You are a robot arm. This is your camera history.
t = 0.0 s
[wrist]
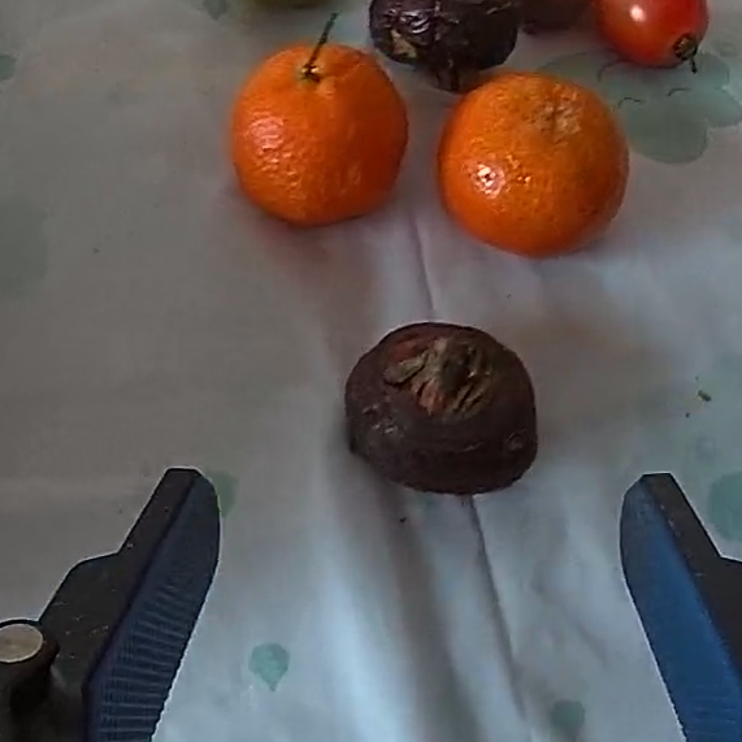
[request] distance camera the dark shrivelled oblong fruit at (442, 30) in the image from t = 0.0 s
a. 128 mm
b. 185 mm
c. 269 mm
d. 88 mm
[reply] b
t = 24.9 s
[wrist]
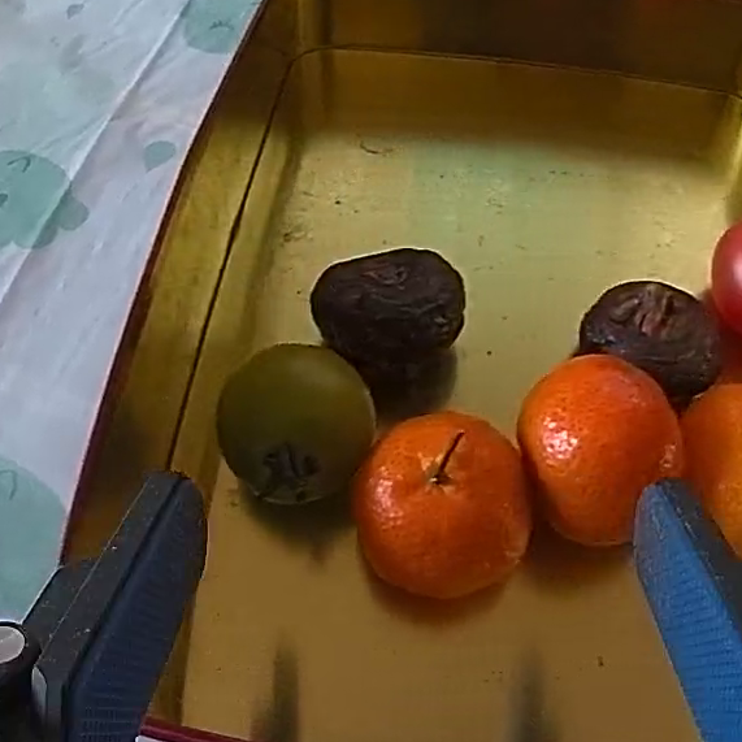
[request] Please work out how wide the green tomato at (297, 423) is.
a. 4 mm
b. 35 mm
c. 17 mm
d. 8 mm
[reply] b
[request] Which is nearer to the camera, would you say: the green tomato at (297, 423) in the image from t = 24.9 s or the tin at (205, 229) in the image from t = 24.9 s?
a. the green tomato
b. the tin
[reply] a
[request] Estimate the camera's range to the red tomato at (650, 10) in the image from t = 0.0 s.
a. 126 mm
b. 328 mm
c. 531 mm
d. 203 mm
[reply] d
